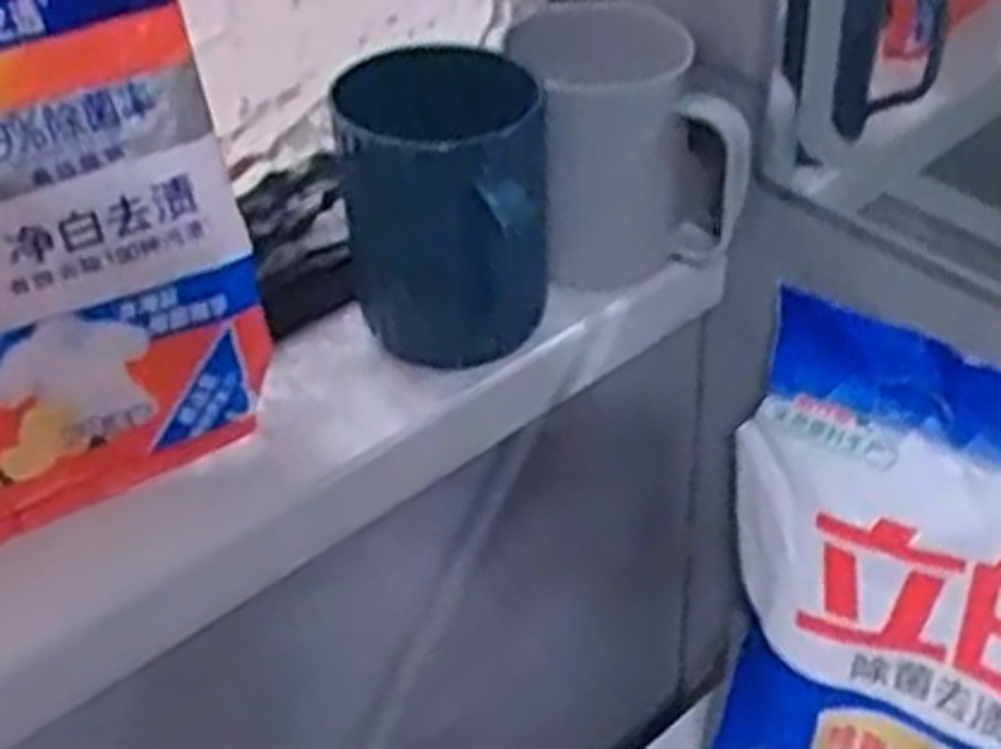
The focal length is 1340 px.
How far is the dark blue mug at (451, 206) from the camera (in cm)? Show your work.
Edge pixels: (433, 43), (474, 367)
True size ~ 13.2 cm
Apparent size = sqrt((474 - 433)**2 + (367 - 43)**2) = 327 px
Distance from the camera = focal length * true size / apparent size = 1340 * 13.2 / 327 = 54.1 cm
